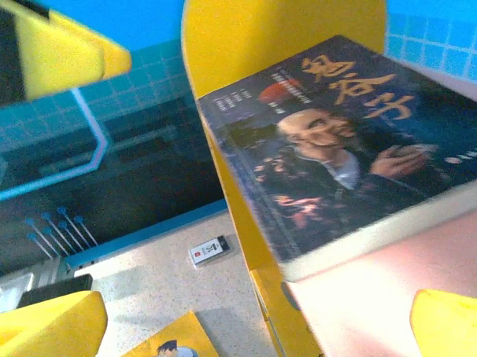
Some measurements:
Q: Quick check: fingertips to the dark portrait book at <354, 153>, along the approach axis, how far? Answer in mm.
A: 91 mm
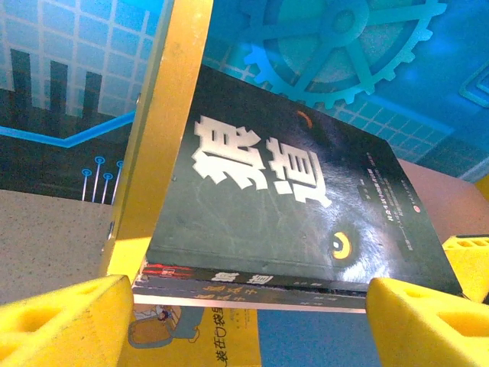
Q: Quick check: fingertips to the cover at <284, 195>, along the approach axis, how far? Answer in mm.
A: 83 mm
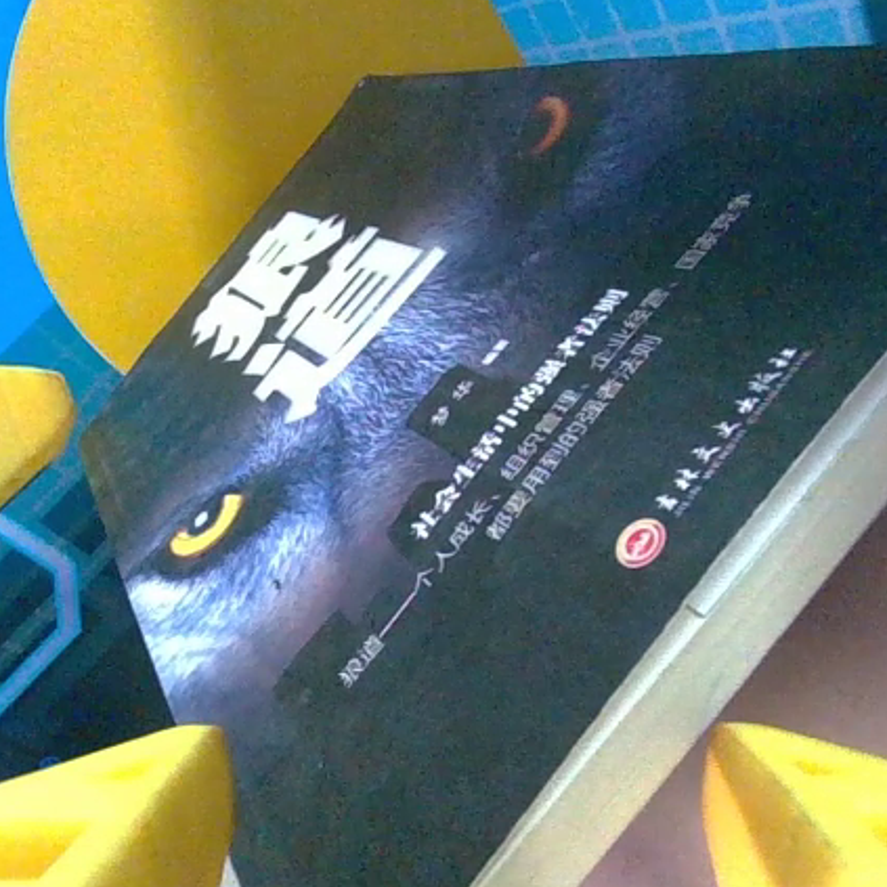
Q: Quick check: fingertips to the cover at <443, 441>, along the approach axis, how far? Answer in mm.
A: 46 mm
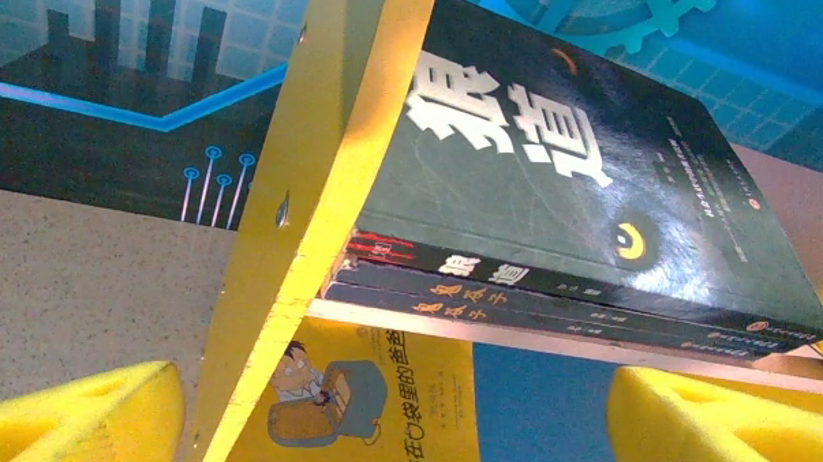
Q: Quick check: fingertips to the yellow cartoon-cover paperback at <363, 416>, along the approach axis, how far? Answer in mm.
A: 226 mm
